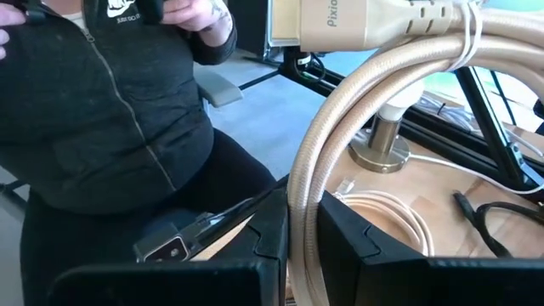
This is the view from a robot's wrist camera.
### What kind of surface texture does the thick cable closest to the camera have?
Braided, woven fabric

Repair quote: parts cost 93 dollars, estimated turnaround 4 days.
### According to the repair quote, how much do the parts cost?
The parts cost 93 dollars.

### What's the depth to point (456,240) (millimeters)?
348 mm.

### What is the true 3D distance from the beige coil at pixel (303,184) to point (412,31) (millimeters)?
60 mm.

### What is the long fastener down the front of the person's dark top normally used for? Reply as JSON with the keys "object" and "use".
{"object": "zipper", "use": "opening and closing a garment"}

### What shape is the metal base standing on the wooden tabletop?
Round, like a disc

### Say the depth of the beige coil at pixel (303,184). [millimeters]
92 mm.

